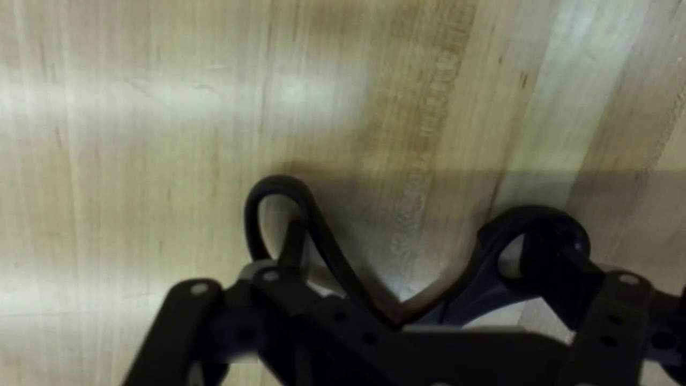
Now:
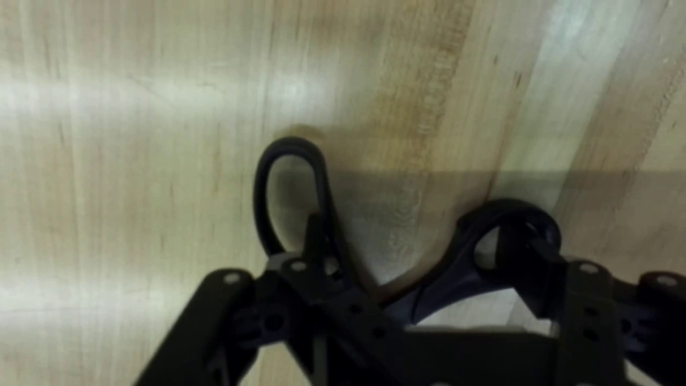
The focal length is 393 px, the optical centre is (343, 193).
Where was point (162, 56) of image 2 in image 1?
[158, 58]
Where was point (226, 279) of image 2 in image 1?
on the gripper
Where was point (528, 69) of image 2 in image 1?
[534, 69]
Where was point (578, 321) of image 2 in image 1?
on the gripper
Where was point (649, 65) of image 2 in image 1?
[662, 63]
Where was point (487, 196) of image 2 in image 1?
[494, 199]
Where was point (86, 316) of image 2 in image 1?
[85, 321]
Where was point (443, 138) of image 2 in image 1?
[446, 140]
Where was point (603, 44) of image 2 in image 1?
[614, 42]
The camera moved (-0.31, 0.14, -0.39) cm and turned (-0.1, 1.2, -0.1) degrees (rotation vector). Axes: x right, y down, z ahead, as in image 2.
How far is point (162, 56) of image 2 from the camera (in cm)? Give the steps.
In image 1: (158, 58)
Lens distortion: small
Corrected for the turn = (158, 58) rotated by (0.1, -1.2, 0.1) degrees = (148, 56)
Disparity in x = 148 − 162 = -14 px
Pixels from centre = 148 − 343 = -195 px
Depth = (focal length × move right − pixels from centre × move ahead) ÷ disparity = (393 × (-0.31) − (-195) × (-0.39)) ÷ (-14) = (-121.83 − 76.05) ÷ (-14) = -197.88 ÷ (-14) = 14.1 cm
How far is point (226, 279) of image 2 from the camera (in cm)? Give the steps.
In image 1: it moves with the camera, so can't triangulate
Depth ≈ 10.9 cm
